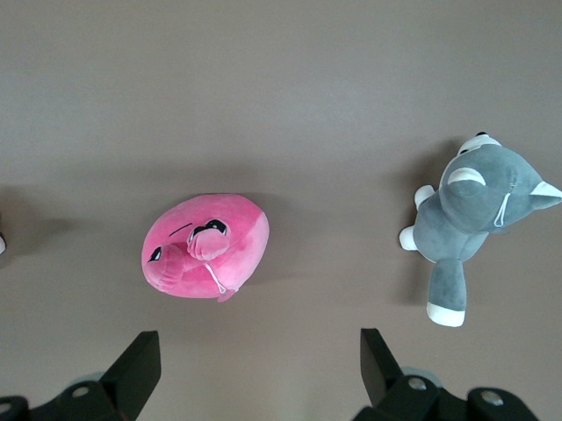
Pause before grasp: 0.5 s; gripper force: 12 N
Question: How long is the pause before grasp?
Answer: 0.5 s

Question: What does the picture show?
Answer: Two plush toys, one pink and rounded and one grey and white, lie on a plain surface in front of a robot's black gripper fingers.

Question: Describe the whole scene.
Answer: A plain greyish-beige surface holds a round pink plush near the middle left and a grey-and-white animal plush on the right. Two black gripper fingers reach in from the bottom edge, and a small bit of something white shows at the left edge.

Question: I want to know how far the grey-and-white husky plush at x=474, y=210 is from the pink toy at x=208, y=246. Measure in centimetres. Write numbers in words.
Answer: thirty-three centimetres

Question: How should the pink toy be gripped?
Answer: Close the fingers gently around its rounded body, since it looks soft.

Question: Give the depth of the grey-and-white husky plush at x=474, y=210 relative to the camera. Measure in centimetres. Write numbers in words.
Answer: forty-two centimetres

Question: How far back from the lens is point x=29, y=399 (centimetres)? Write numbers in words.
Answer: sixty-four centimetres

